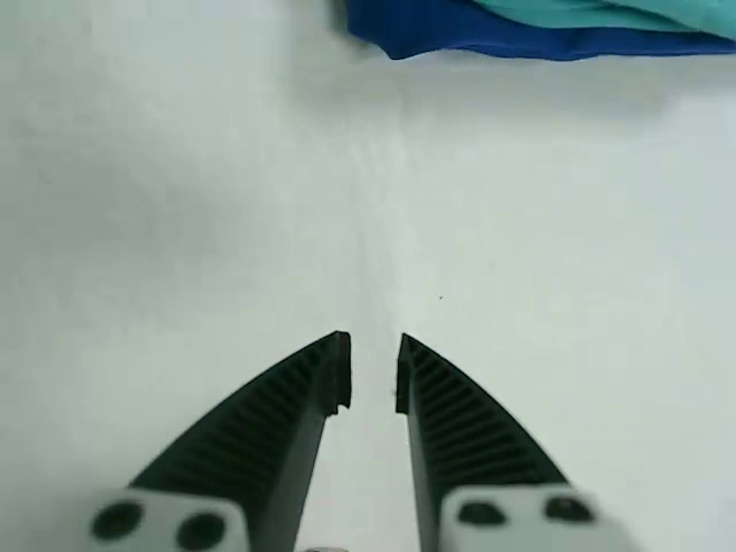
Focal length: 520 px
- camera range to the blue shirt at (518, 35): 17.3 cm.
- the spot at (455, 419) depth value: 10.1 cm.
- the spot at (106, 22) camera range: 19.5 cm.
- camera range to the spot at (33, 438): 22.0 cm.
